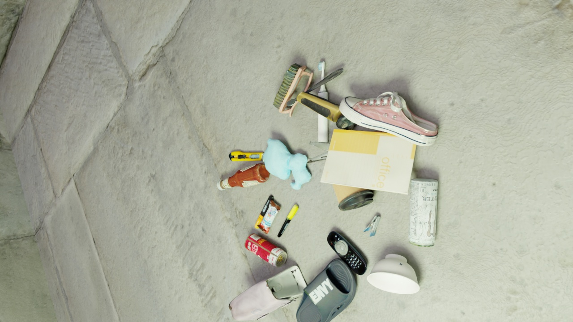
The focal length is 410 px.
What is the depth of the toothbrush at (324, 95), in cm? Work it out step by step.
Edge pixels: (322, 61), (323, 142)
Physical size across the line of sight ≈ 21.7 cm
Size in the image = √((323 − 322)² + (142 − 61)²) = 81 px
Depth = focal length × physical size / size in the image = 410 × 21.7 / 81 = 109.8 cm
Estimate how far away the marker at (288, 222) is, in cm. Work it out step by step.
Edge pixels: (297, 204), (278, 237)
Physical size across the line of sight ≈ 11.2 cm
Size in the image = √((297 − 278)² + (237 − 204)²) = 38 px
Depth = focal length × physical size / size in the image = 410 × 11.2 / 38 = 120.8 cm
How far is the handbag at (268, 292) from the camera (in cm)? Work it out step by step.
Edge pixels: (231, 314), (304, 277)
Physical size across the line of sight ≈ 23.3 cm
Size in the image = √((304 − 231)² + (314 − 277)²) = 82 px
Depth = focal length × physical size / size in the image = 410 × 23.3 / 82 = 116.5 cm
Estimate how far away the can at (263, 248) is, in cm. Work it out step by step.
Edge pixels: (246, 238), (285, 262)
Physical size across the line of sight ≈ 13.7 cm
Size in the image = √((285 − 246)² + (262 − 238)²) = 46 px
Depth = focal length × physical size / size in the image = 410 × 13.7 / 46 = 122.1 cm
